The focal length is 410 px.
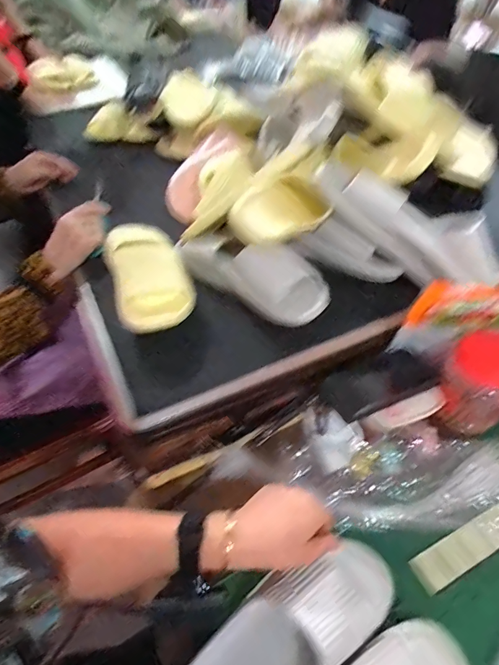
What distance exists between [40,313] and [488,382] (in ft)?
2.253

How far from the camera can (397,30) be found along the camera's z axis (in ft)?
2.609

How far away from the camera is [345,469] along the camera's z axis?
1.871 feet

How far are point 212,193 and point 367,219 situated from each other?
25.6cm

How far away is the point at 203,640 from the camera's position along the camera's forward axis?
1.371 feet

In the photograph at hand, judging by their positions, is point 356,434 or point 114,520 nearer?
point 114,520

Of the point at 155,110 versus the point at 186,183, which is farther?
the point at 155,110

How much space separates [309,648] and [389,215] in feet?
1.938

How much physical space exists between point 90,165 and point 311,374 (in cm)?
75.1

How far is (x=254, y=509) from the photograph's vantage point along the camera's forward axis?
43.6 cm

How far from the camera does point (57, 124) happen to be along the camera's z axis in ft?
4.435

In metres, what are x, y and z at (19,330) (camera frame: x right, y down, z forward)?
(-0.368, -0.003, 0.663)

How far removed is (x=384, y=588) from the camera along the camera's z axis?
443mm

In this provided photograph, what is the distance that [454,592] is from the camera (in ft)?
1.538

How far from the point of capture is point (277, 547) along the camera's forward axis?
41.6cm

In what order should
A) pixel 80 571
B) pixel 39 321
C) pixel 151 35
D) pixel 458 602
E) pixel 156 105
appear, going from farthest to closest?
pixel 151 35
pixel 156 105
pixel 39 321
pixel 458 602
pixel 80 571

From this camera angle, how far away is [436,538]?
0.507 metres

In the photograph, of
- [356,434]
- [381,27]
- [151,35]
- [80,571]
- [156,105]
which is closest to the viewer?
[80,571]

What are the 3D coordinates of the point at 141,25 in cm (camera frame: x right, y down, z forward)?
(-45.4, -128.9, 173.9)

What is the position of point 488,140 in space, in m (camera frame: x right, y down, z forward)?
(0.478, -0.384, 0.828)

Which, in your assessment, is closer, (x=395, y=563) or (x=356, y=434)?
(x=395, y=563)

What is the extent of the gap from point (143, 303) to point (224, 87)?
46.10 inches

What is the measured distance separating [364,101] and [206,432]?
604 millimetres
